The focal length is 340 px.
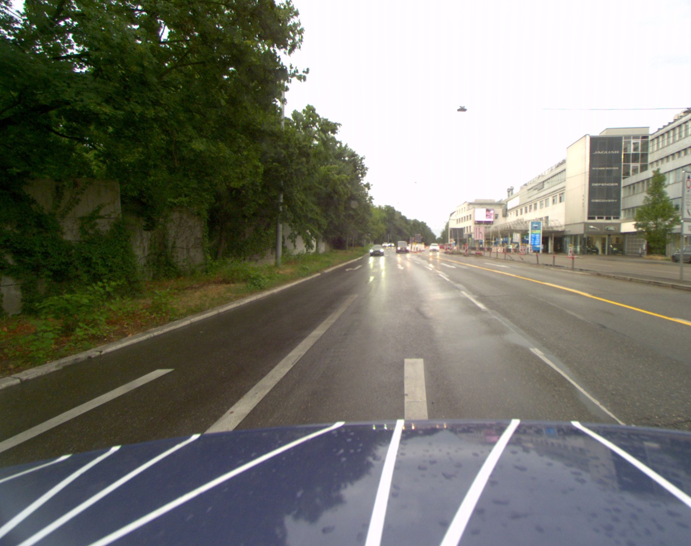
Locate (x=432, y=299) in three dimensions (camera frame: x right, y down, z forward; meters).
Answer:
(2.66, 0.78, 9.88)

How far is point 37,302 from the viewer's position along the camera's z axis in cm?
899

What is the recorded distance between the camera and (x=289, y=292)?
43.7 feet

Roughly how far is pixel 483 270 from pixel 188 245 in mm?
14566

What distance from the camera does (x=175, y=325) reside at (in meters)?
8.17

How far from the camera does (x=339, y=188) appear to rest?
2819 centimetres

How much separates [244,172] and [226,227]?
377 inches

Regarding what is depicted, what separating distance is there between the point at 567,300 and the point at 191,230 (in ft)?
44.5

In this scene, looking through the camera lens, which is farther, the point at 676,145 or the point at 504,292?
the point at 676,145

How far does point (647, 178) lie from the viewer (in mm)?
39541

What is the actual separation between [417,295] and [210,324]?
5.79 m

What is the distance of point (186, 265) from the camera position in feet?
47.4

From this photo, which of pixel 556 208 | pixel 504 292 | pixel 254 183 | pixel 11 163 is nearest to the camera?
pixel 11 163

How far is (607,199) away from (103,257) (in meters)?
60.6

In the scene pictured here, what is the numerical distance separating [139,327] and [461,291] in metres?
8.72

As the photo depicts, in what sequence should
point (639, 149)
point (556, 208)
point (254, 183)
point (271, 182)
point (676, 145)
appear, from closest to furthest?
1. point (254, 183)
2. point (271, 182)
3. point (676, 145)
4. point (639, 149)
5. point (556, 208)

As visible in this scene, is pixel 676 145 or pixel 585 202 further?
pixel 585 202

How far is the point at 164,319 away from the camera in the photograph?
8600 mm

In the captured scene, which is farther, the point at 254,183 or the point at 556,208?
the point at 556,208

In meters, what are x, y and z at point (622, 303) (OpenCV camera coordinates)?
(7.19, 0.83, 7.82)

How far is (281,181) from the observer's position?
1863cm

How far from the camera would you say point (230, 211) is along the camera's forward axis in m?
16.3

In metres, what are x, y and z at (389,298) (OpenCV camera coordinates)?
(1.43, 0.76, 10.45)
